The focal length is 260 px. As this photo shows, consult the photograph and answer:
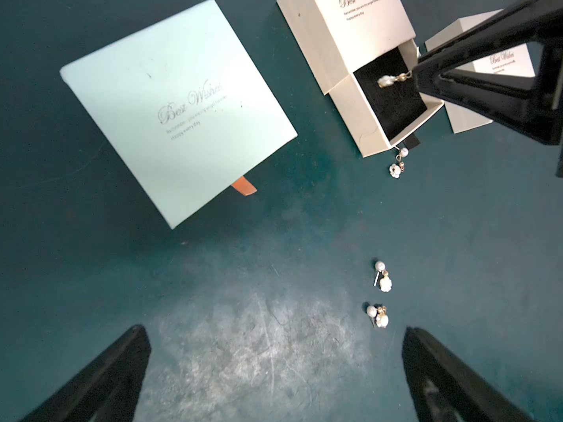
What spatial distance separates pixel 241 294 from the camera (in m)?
0.18

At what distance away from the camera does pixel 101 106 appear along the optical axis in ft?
0.41

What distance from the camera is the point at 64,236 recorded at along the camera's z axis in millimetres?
147

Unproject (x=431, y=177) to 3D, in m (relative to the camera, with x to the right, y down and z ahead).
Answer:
(0.143, -0.030, 0.253)

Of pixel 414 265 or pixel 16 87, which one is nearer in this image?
pixel 16 87

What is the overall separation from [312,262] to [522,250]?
263 mm

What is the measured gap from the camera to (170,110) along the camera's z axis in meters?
0.14

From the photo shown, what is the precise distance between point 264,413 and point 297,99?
8.36 inches

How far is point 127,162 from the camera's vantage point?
127 millimetres

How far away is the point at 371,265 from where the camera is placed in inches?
8.80

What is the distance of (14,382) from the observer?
138mm

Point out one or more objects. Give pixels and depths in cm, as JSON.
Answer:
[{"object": "table", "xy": [25, 293], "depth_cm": 14.0}]

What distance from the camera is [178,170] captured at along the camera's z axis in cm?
13.6

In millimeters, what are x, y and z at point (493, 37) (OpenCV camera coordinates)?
(101, -78, 123)

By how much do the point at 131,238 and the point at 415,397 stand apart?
0.515ft

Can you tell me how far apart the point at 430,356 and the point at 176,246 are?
14.2 centimetres

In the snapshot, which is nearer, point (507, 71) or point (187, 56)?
point (187, 56)
